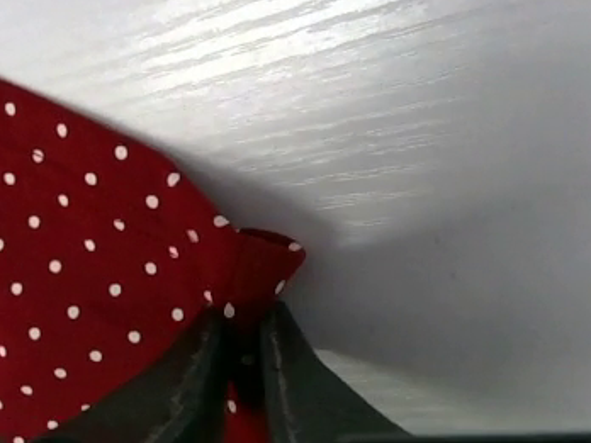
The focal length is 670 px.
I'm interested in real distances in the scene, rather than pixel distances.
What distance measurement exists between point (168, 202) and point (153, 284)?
0.82 inches

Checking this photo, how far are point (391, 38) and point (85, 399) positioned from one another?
0.114 m

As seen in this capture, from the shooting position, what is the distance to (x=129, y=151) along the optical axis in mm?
144

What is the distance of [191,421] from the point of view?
0.268 feet

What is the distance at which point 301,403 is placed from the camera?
0.088 meters

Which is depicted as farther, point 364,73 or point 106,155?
point 106,155

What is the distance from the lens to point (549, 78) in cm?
11.0

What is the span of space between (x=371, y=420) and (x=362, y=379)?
2.52 inches

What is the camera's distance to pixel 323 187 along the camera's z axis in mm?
133

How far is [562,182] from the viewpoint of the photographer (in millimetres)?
115

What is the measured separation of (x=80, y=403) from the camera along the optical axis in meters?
0.167

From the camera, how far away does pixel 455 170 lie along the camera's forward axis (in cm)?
12.1

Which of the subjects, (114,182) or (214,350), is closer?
(214,350)

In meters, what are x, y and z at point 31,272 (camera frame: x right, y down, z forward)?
(-0.064, 0.012, 0.160)

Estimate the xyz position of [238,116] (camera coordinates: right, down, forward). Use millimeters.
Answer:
(-11, -21, 134)

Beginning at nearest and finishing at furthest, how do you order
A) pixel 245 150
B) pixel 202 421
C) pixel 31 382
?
pixel 202 421 < pixel 245 150 < pixel 31 382

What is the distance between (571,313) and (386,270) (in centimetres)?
3.5

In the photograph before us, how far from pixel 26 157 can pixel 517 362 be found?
0.116m

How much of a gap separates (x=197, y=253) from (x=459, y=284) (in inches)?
2.17

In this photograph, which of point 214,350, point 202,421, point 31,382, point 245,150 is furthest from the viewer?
point 31,382

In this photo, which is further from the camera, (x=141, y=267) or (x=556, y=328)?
(x=141, y=267)

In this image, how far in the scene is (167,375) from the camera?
99 mm

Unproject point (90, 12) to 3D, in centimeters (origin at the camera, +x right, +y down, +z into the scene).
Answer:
(-4.3, -4.3, 13.8)
